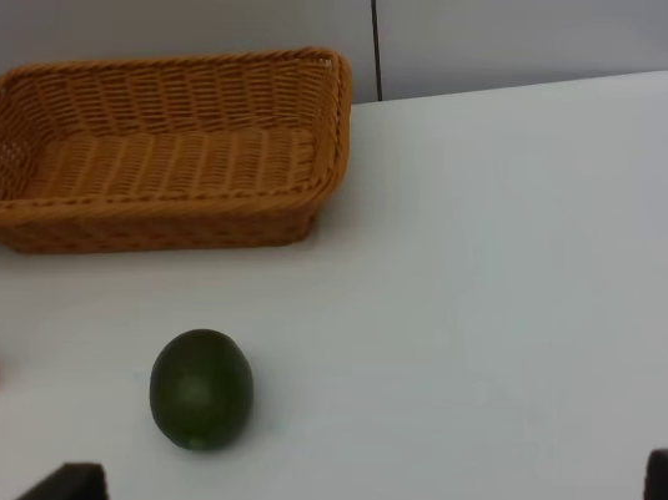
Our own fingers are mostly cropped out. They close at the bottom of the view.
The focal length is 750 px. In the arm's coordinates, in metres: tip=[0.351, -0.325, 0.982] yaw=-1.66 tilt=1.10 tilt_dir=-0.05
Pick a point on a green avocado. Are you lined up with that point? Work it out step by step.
Green avocado: pixel (200, 388)
Where the gripper would land if it went straight down: below the picture
Offset right in the picture ≈ -0.101 m
Offset up in the picture ≈ 0.176 m
Picture right, in the arm's axes = (cos(yaw), sin(yaw)) = (cos(-1.66), sin(-1.66)) = (-0.089, -0.996)
Picture up, in the arm's axes = (-sin(yaw), cos(yaw)) = (0.996, -0.089)
Move = offset right × picture right + offset up × picture up = -0.101 × (-0.089, -0.996) + 0.176 × (0.996, -0.089) = (0.184, 0.085) m
New position = tip + move = (0.351, -0.325) + (0.184, 0.085) = (0.535, -0.240) m
Length of the move = √(0.184² + 0.085²) = 0.203 m
Lined up (within 0.02 m)? 0.203 ≥ 0.02, so no
